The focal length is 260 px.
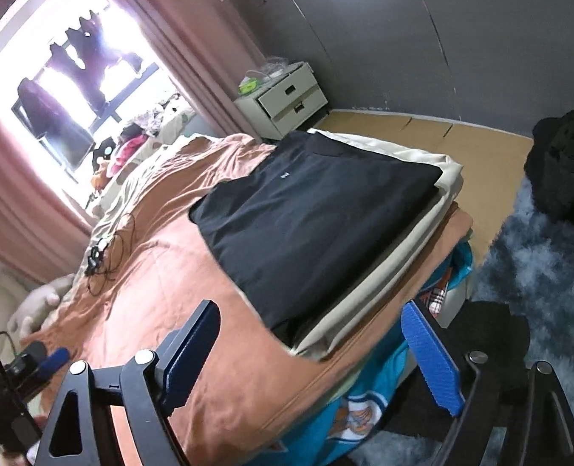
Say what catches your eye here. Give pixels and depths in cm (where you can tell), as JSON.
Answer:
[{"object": "pink curtain", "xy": [187, 43], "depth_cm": 129.4}, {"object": "small white cabinet", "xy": [284, 98], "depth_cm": 141.3}, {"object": "fluffy blue-grey rug", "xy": [560, 323]}, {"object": "bright window", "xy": [51, 68]}]

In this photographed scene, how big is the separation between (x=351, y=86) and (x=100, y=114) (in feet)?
7.005

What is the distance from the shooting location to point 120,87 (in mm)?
1745

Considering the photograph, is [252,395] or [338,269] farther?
[252,395]

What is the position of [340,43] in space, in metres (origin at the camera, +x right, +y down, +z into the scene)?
(0.259, -0.997, 1.092)

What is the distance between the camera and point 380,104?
1.271 m

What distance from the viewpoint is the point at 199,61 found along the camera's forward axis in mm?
1393

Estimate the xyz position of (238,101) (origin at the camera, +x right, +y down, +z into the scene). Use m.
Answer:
(-0.332, -0.854, 1.537)

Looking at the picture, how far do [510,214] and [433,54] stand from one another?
715 mm

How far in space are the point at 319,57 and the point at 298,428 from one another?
1.670 m

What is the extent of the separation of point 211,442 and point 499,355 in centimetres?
60.2

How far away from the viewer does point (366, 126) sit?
51.40 inches

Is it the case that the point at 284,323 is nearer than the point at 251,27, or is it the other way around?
the point at 284,323

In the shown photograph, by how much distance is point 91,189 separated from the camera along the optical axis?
171.6cm

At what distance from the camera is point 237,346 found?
340 millimetres

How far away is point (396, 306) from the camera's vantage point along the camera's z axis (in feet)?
0.962

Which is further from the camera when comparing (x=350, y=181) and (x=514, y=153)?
(x=514, y=153)

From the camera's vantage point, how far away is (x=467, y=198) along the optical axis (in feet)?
2.319
